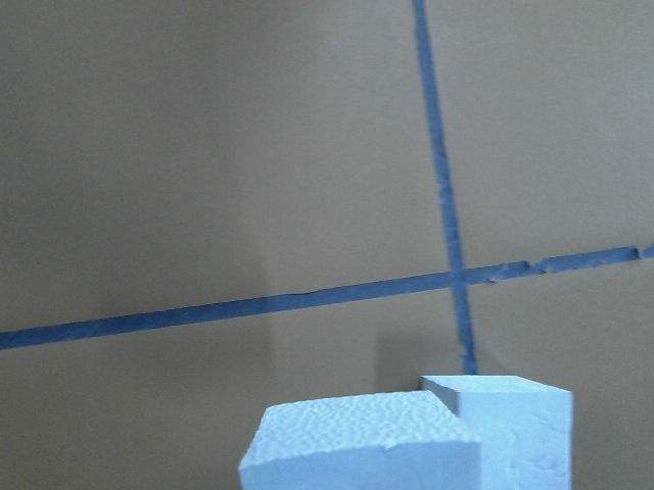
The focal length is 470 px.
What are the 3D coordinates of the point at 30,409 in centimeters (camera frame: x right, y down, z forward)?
(-16.5, 9.1, 26.3)

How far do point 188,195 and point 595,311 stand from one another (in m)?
0.268

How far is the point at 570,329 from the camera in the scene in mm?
303

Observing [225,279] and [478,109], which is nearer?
[225,279]

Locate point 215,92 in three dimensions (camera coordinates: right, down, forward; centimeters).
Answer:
(-6.9, -9.5, 29.2)

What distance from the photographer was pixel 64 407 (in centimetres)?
26.5

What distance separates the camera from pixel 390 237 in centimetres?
29.5

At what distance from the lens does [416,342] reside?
290mm

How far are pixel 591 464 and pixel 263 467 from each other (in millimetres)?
264

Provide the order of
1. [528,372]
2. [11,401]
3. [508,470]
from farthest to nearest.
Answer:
[528,372] → [11,401] → [508,470]

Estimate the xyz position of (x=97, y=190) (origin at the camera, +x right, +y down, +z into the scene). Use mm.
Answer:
(-135, -33, 278)

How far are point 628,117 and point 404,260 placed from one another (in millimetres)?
189

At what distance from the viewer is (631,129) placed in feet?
1.058

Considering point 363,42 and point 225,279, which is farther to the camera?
point 363,42

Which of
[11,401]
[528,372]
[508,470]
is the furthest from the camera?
[528,372]

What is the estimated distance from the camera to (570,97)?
321mm

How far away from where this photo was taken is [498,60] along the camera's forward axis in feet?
1.037

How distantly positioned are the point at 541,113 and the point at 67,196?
11.91 inches

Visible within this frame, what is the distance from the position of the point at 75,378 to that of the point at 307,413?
0.174 meters

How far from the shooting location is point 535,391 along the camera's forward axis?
0.238m

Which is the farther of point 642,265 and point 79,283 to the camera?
point 642,265

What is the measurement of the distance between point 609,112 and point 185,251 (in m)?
0.295

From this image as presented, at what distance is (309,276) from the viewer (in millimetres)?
287
